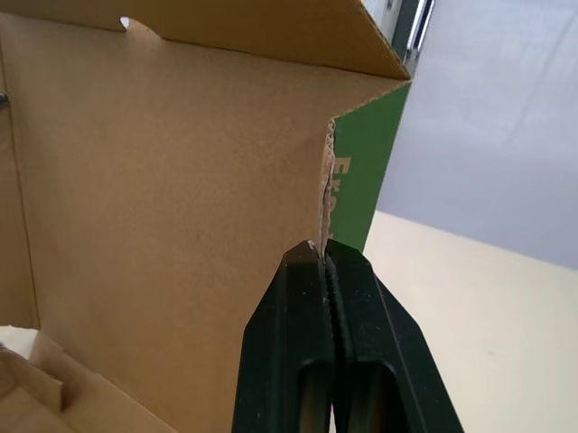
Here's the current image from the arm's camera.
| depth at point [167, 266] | 17.2 cm |
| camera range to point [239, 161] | 13.4 cm |
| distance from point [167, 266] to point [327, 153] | 11.5 cm |
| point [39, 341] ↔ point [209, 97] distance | 23.2 cm |
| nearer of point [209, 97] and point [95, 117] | point [209, 97] |
